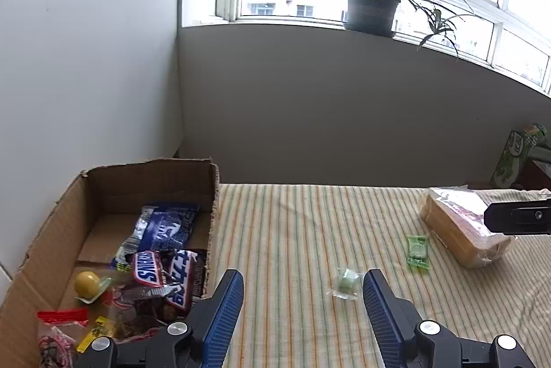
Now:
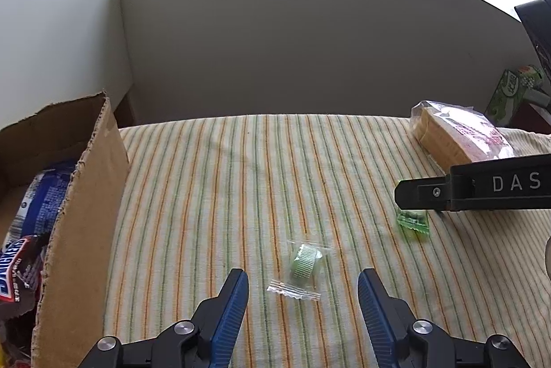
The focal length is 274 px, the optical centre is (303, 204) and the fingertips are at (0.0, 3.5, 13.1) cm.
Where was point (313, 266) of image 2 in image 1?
[353, 282]
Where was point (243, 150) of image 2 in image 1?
[303, 210]
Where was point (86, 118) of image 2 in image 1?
[193, 176]
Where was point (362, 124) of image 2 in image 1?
[384, 194]
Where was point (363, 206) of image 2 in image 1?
[383, 250]
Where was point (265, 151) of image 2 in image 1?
[318, 212]
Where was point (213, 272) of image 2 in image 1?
[290, 286]
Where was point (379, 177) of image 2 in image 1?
[394, 232]
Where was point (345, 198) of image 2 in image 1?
[372, 244]
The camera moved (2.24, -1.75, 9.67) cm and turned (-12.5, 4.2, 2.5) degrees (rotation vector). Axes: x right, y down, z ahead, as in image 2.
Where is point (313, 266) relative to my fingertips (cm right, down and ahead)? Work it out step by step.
In image 1: (353, 282)
Lens distortion: too large to triangulate
Estimated depth ≈ 14.1 cm
Right of the camera = (x − centre x) × depth ÷ focal length = (313 − 303) × 14.1 ÷ 274 = 0.5 cm
Down from the camera = (y − centre y) × depth ÷ focal length = (266 − 204) × 14.1 ÷ 274 = 3.2 cm
Offset = (right, down, depth) − fingertips = (0.5, 3.2, 14.1) − (0.0, 3.5, 13.1) = (0.5, -0.3, 1.0) cm
Is that point where the fingertips would close? maybe
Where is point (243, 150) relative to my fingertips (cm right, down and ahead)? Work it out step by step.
In image 1: (303, 210)
Lens distortion: small
Corrected for the turn = (303, 210) rotated by (12.5, -4.2, -2.5) degrees = (282, 150)
Parallax in x = 282 − 243 = 39 px
Pixels from centre = 282 − 303 = -21 px
Depth = (focal length × move right − pixels from centre × move ahead) ÷ parallax = (274 × 2.24 − (-21) × 9.67) ÷ 39 = (613.76 − (-203.07)) ÷ 39 = 816.83 ÷ 39 = 20.9 cm
Right of the camera = (x − centre x) × depth ÷ focal length = (243 − 303) × 20.9 ÷ 274 = -4.6 cm
Down from the camera = (y − centre y) × depth ÷ focal length = (150 − 204) × 20.9 ÷ 274 = -4.1 cm
Offset = (right, down, depth) − fingertips = (-4.6, -4.1, 20.9) − (0.0, 3.5, 13.1) = (-4.6, -7.6, 7.8) cm
Is that point where the fingertips would close? no
